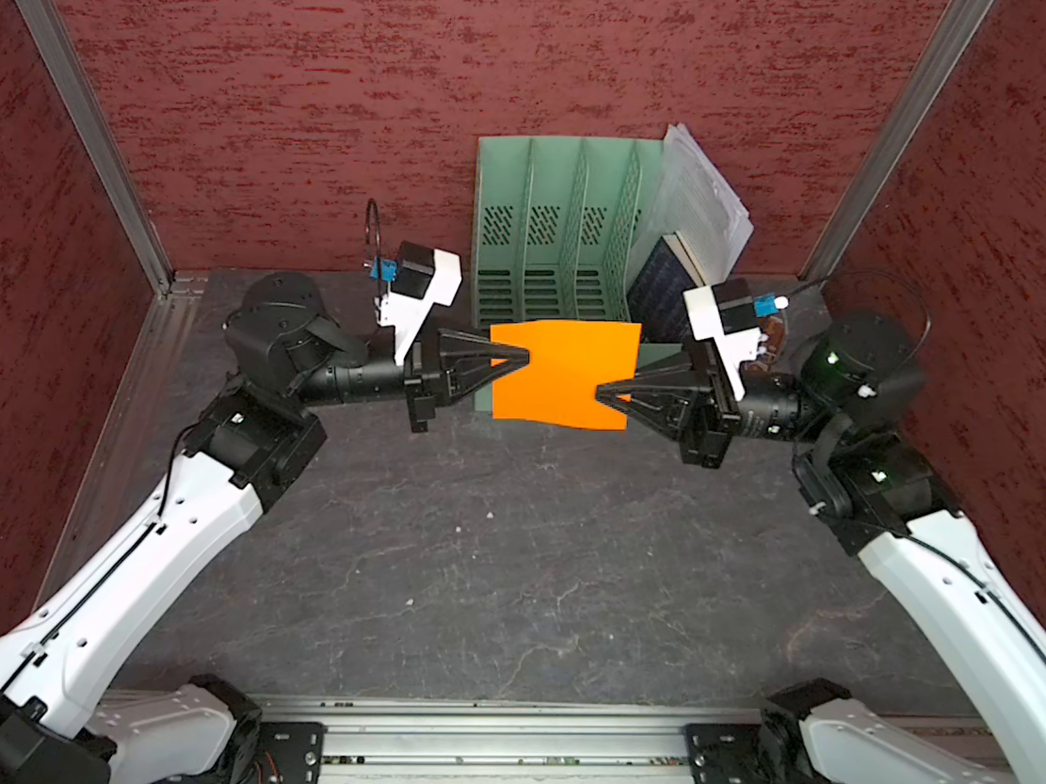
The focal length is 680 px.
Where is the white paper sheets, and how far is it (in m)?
(687, 198), 1.008 m
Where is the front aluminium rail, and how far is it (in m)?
(429, 761), 0.767 m
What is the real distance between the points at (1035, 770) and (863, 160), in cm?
90.4
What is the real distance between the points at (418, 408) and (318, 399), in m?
0.085
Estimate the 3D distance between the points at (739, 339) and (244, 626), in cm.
68.5
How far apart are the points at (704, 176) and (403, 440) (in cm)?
57.7
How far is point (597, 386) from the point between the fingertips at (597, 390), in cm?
0.3
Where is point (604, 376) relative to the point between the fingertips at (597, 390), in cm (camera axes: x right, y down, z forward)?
0.5, -1.2, -0.8
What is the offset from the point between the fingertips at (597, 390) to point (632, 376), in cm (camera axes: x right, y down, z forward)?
2.6, -1.3, -1.2
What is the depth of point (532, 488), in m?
0.973
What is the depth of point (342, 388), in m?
0.545
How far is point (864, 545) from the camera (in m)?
0.499
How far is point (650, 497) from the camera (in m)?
0.963
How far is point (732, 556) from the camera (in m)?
0.915
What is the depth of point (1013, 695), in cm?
41.9
